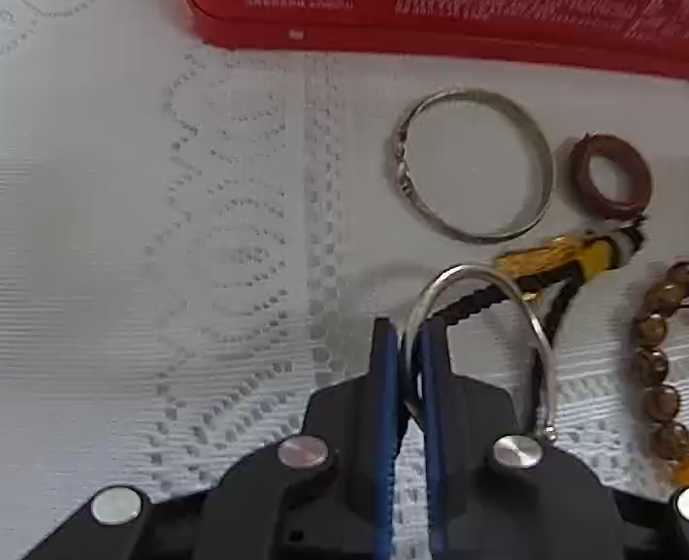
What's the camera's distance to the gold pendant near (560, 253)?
Looks like 6.2 in.
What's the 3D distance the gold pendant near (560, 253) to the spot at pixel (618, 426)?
Looks like 2.0 in.
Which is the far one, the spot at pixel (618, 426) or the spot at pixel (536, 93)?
That's the spot at pixel (536, 93).
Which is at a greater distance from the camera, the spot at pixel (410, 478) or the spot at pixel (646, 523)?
The spot at pixel (410, 478) is further.
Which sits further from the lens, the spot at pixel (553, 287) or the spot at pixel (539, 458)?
The spot at pixel (553, 287) is further away.
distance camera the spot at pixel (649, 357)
I'd estimate 5.9 in.
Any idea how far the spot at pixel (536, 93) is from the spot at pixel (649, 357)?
Roughly 3.7 in.
